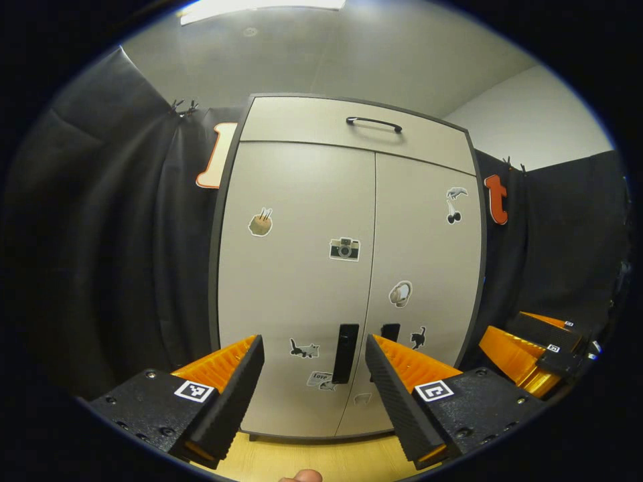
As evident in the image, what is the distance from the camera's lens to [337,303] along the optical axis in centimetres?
33.1

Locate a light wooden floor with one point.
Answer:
[315,462]

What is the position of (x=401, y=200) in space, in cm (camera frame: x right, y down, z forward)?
(14.2, -8.1, 35.4)

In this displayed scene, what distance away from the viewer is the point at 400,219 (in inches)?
13.84

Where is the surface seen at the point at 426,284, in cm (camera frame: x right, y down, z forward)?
(18.8, 8.8, 34.2)

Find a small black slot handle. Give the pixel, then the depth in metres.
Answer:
(345, 343), 0.330 metres

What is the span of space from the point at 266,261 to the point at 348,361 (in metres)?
0.25

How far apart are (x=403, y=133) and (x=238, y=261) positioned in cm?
42.0

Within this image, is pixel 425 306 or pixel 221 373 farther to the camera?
pixel 425 306

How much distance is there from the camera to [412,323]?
33.3 cm

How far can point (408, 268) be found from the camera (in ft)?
1.12

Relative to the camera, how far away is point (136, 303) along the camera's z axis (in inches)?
18.23

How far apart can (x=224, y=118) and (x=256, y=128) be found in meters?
0.57

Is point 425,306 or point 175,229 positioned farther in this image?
point 175,229

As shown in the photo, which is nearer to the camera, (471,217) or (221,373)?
(221,373)

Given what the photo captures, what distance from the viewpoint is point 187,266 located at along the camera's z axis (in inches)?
25.85

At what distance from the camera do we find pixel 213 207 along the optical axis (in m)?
0.69

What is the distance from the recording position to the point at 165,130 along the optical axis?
58.9cm

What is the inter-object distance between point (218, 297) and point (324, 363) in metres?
0.23
